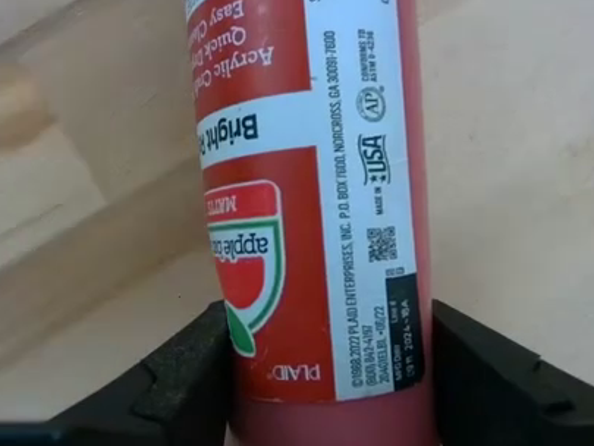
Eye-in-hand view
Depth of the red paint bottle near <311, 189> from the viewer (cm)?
8.0 cm.
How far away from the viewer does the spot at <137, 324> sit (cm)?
12.8 cm.
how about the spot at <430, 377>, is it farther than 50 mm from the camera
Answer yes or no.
Yes.
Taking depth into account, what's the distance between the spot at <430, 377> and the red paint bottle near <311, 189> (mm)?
41 mm.
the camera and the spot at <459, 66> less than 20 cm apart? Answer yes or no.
Yes.
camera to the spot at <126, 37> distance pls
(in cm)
12.5 cm.
